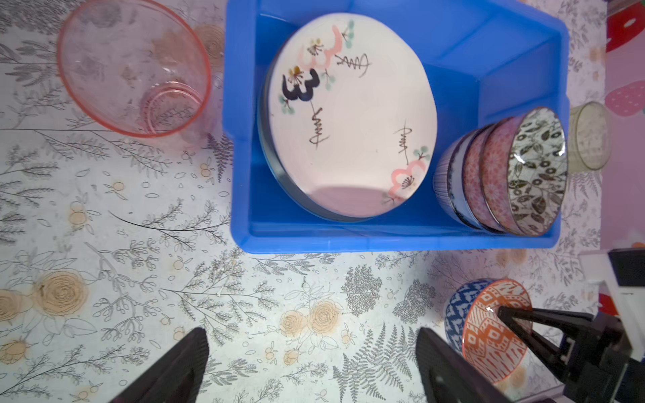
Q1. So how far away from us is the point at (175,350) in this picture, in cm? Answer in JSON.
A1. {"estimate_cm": 7.9}

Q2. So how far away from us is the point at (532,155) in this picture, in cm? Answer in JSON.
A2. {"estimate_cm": 26.1}

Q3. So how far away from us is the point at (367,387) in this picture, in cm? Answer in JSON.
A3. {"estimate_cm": 30.4}

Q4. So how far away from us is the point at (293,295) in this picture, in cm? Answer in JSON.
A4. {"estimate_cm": 27.1}

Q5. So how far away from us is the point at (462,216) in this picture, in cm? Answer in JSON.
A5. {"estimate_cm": 26.2}

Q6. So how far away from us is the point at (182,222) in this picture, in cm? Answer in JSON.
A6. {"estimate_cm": 23.5}

